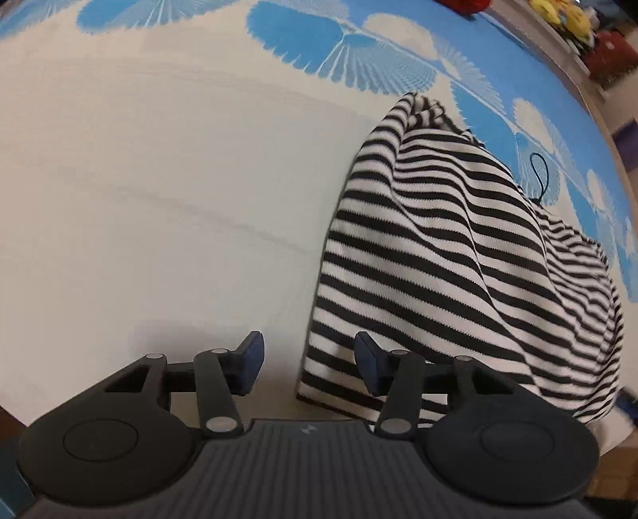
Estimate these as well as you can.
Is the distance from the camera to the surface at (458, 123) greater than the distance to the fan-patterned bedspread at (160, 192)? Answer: Yep.
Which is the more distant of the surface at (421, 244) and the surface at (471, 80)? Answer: Farther: the surface at (471, 80)
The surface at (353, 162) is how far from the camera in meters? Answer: Depth: 0.239 metres.
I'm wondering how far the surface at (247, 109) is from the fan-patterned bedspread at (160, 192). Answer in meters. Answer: I get 0.104 metres.
